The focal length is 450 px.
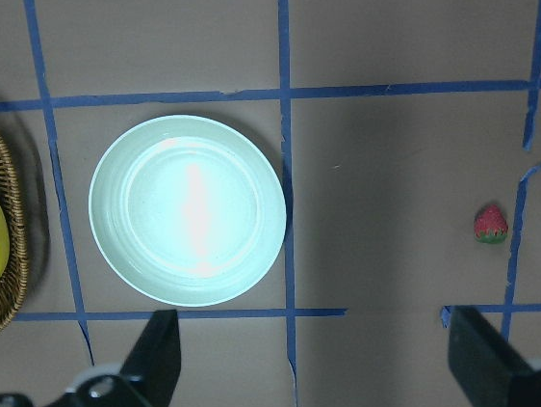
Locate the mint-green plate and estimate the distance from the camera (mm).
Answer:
(189,208), 471 mm

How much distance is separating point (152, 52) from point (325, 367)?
1.272 ft

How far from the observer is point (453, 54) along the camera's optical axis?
423 mm

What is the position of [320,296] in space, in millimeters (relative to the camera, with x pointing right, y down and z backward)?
(55, 103, -495)

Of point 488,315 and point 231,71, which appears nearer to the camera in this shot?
point 231,71

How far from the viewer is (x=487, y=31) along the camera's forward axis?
0.416 meters

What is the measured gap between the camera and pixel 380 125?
44.3 cm

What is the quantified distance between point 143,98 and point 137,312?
23.5 centimetres

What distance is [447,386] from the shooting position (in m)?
0.517

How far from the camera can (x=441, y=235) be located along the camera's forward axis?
1.540ft

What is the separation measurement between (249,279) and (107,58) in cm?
26.0

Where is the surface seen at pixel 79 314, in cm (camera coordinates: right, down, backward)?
(-21.8, 12.7, -51.6)

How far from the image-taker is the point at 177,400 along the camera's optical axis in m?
0.541

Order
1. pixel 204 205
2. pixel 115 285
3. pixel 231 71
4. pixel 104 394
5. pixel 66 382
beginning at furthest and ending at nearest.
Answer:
pixel 66 382 → pixel 115 285 → pixel 204 205 → pixel 231 71 → pixel 104 394

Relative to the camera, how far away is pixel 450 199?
1.504ft

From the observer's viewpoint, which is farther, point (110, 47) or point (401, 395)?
point (401, 395)

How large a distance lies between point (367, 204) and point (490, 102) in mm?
153

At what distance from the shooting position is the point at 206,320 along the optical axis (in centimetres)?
51.0
